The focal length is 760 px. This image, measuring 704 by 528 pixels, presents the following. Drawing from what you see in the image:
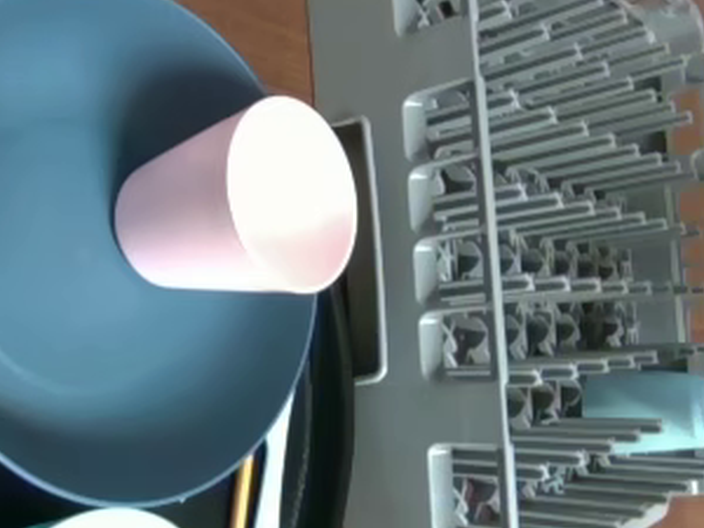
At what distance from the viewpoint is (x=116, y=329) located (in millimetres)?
321

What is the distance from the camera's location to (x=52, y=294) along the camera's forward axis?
299 millimetres

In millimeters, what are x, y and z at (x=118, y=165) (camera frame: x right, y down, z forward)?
(-104, -44, 330)

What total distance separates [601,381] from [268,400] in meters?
0.44

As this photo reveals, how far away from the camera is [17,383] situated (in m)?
0.28

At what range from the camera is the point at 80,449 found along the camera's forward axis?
0.28m

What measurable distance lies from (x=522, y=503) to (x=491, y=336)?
243 mm

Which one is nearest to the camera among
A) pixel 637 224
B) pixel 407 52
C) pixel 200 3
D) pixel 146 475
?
pixel 146 475

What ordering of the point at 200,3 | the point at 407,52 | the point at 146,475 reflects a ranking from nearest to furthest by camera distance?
the point at 146,475 → the point at 200,3 → the point at 407,52

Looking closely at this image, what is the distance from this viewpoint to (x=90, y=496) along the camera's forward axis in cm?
25.2

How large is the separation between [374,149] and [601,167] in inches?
13.79

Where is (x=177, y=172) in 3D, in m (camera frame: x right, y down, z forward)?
(-0.069, -0.036, 0.294)

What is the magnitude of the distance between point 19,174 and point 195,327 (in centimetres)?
10.6

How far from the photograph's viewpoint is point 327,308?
42.7cm

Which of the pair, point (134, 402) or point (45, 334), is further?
point (134, 402)

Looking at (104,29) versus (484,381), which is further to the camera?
(484,381)

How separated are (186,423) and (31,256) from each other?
97mm

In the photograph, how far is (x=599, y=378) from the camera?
702mm

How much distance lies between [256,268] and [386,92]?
196mm

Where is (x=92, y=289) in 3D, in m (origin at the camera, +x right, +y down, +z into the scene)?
(-0.112, 0.011, 0.315)

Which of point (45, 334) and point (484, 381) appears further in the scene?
point (484, 381)

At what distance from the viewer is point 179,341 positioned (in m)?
0.34

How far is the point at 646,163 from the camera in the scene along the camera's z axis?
761 millimetres
